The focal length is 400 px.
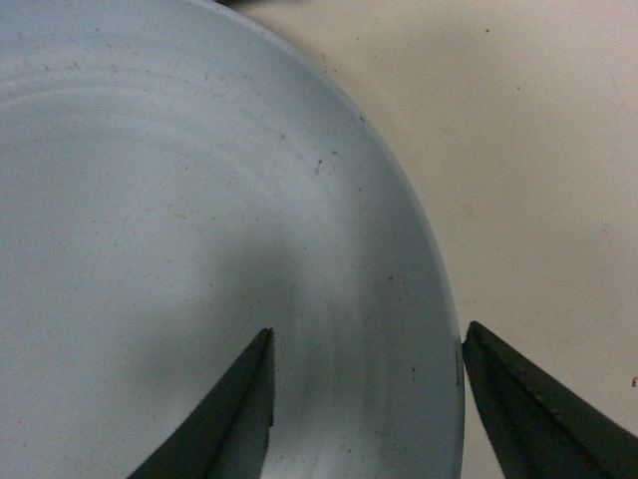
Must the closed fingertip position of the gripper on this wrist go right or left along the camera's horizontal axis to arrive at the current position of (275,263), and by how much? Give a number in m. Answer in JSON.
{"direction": "left", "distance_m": 0.021}

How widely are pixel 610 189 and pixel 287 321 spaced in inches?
4.45

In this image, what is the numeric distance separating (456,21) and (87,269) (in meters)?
0.150

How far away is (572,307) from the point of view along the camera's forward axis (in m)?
0.123

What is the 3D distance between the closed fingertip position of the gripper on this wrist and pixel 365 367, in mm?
18

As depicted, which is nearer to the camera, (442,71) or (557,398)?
(557,398)

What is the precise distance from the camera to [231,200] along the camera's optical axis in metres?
0.126

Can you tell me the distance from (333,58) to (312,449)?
0.415ft

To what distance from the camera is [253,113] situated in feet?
0.395

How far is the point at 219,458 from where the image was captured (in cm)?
6.3

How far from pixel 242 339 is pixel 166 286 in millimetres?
28

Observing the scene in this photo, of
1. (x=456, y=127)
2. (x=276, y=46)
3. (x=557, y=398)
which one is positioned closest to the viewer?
(x=557, y=398)

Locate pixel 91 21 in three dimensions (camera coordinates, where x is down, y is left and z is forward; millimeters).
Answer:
(-65, 67, 115)

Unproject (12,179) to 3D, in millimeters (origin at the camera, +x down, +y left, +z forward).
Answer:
(-21, 101, 129)

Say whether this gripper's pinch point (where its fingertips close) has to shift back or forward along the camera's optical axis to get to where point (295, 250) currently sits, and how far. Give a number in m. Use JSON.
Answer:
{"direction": "forward", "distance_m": 0.022}

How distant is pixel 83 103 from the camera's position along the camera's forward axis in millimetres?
127

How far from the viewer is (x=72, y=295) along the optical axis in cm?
12.2

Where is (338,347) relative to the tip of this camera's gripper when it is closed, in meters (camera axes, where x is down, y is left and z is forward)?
(0.008, 0.002, 0.016)

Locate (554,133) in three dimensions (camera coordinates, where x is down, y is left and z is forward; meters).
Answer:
(-0.037, -0.079, 0.132)

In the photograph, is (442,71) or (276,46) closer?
(276,46)

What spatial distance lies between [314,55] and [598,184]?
0.105 meters

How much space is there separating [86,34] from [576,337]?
6.91 inches

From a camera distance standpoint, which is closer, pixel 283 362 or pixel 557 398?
pixel 557 398

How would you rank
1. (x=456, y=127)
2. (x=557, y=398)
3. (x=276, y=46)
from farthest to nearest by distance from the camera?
(x=456, y=127)
(x=276, y=46)
(x=557, y=398)

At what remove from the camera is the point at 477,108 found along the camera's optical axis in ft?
0.441

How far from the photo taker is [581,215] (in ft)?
0.418

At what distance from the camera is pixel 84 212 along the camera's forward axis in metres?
0.126
